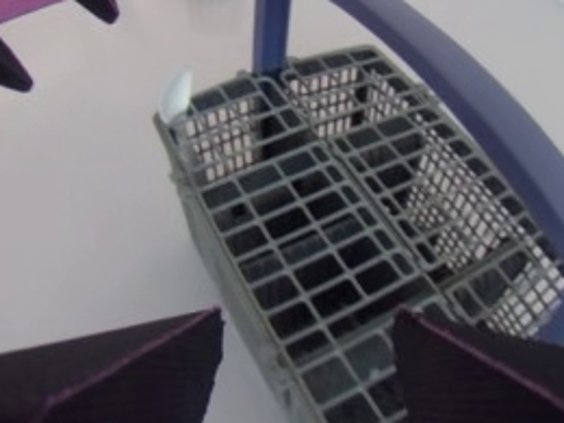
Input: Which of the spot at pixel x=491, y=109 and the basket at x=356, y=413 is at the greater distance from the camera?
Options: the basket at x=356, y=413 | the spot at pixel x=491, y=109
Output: the basket at x=356, y=413
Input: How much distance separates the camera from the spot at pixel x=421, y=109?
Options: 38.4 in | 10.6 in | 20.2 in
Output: 10.6 in
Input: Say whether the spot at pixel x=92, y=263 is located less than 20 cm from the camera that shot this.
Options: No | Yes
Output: No
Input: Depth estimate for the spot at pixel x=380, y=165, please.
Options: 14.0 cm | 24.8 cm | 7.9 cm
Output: 24.8 cm
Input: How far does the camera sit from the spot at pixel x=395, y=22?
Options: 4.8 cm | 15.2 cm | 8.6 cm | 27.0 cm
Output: 15.2 cm
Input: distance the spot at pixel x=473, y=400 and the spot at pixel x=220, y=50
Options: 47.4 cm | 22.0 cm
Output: 47.4 cm
